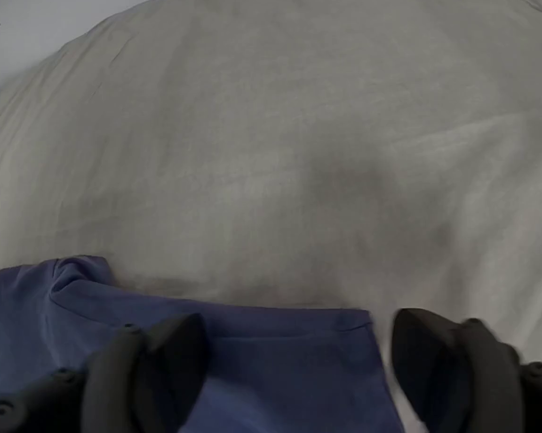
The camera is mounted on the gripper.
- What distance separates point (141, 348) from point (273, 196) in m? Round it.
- approx. 0.10 m
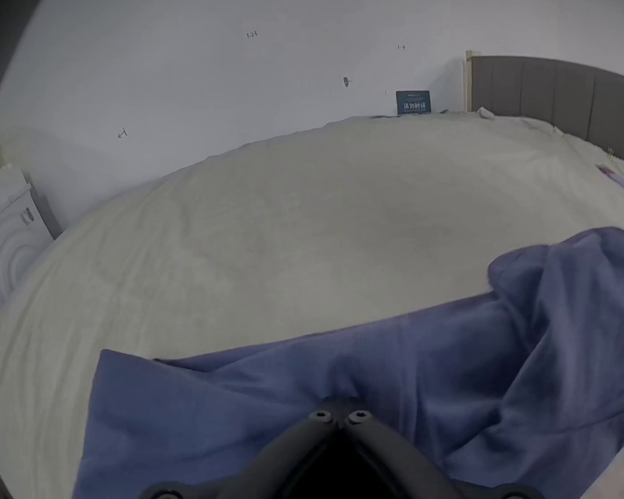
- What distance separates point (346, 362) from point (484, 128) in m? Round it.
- approx. 0.77 m
